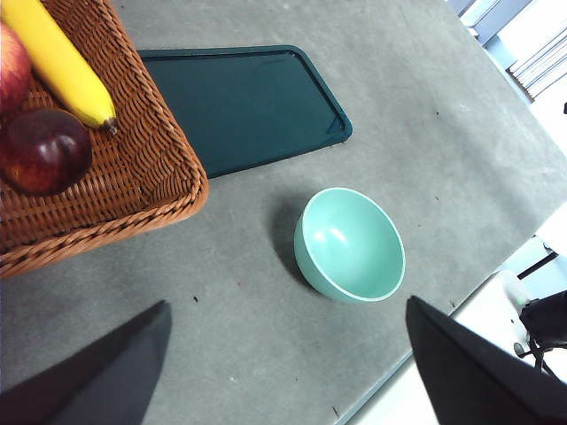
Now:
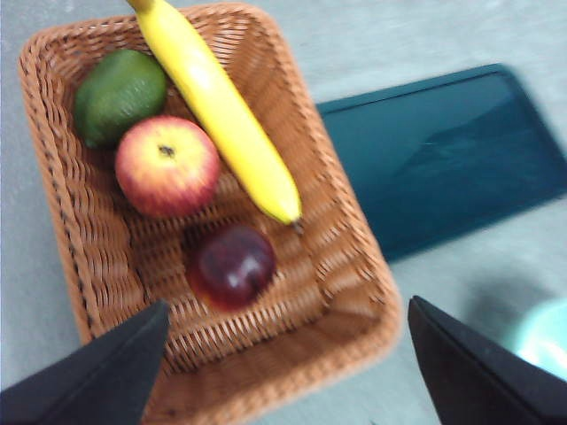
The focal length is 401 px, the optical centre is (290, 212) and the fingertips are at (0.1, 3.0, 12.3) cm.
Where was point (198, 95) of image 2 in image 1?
[10, 8]
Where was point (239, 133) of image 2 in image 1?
[51, 44]
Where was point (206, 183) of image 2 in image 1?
[14, 69]
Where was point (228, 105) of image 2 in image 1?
[38, 19]
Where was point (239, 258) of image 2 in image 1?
[51, 129]
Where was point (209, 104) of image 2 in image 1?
[22, 19]
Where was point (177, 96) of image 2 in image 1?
out of view
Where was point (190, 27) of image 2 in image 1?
out of view
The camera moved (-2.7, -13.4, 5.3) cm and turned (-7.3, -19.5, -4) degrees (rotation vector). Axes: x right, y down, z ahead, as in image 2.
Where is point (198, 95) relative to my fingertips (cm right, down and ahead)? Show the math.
Match in image 1: (10, 8)
Lens distortion: small
Without the rotation = (10, 8) rotated by (7.3, 19.5, 4) degrees = (182, -37)
Disparity in y = -37 − 95 = -132 px
Pixels from centre = -37 − 212 = -249 px
Depth = (focal length × move down − pixels from centre × move ahead) / disparity = (401 × (-13.4) − (-249) × 5.3) / (-132) = (-5373.4 − (-1319.7)) / (-132) = -4053.7 / (-132) = 30.7 cm
Right of the camera = (x − centre x) × depth / focal length = (198 − 290) × 30.7 / 401 = -7.0 cm
Down from the camera = (y − centre y) × depth / focal length = (95 − 212) × 30.7 / 401 = -9.0 cm
Offset = (right, down, depth) − fingertips = (-7.0, -9.0, 30.7) − (0.1, 3.0, 12.3) = (-7.1, -12.0, 18.4) cm
If I closed now, would that point be between the fingertips? no
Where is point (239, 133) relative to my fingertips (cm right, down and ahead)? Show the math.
Match in image 1: (51, 44)
Lens distortion: small
Without the rotation = (51, 44) rotated by (7.3, 19.5, 4) degrees = (214, -5)
Disparity in y = -5 − 133 = -138 px
Pixels from centre = -5 − 212 = -217 px
Depth = (focal length × move down − pixels from centre × move ahead) / disparity = (401 × (-13.4) − (-217) × 5.3) / (-138) = (-5373.4 − (-1150.1)) / (-138) = -4223.3 / (-138) = 30.6 cm
Right of the camera = (x − centre x) × depth / focal length = (239 − 290) × 30.6 / 401 = -3.9 cm
Down from the camera = (y − centre y) × depth / focal length = (133 − 212) × 30.6 / 401 = -6.0 cm
Offset = (right, down, depth) − fingertips = (-3.9, -6.0, 30.6) − (0.1, 3.0, 12.3) = (-4.0, -9.0, 18.3) cm
If I closed now, would that point be between the fingertips? no
